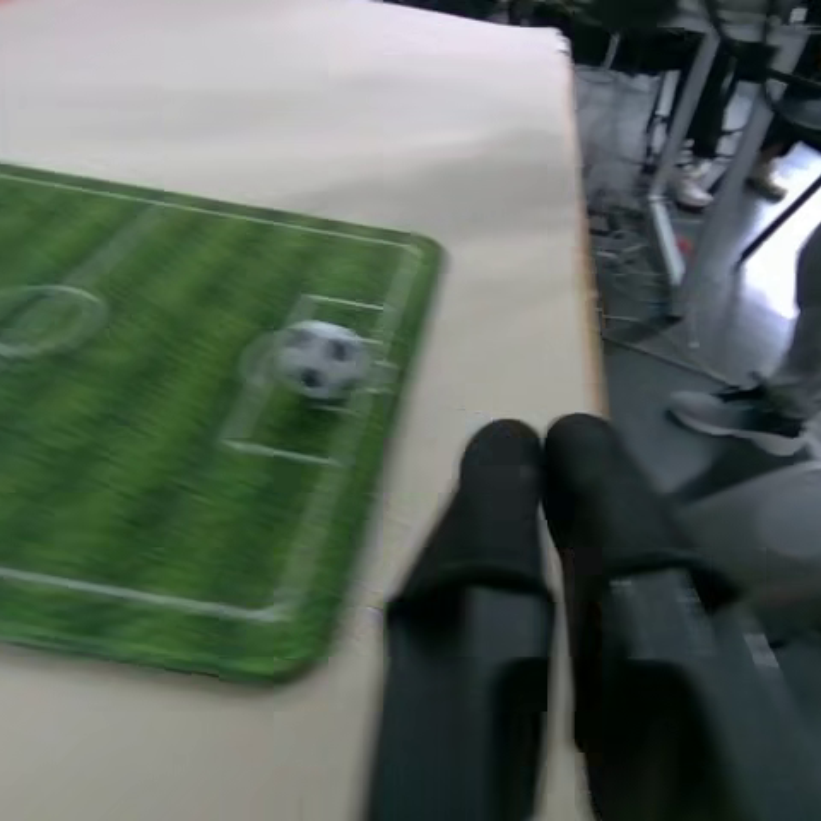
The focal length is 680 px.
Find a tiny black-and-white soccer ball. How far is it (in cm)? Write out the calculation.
Position in the image: (324, 358)
Edges: (276, 361), (368, 361)
Size in the image = 368 − 276 = 92 px
Real size ≈ 2.7 cm
Depth = focal length × real size / size in the image = 680 × 2.7 / 92 = 20.0 cm
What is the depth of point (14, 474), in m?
0.159
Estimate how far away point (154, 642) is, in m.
0.133
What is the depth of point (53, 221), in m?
0.252
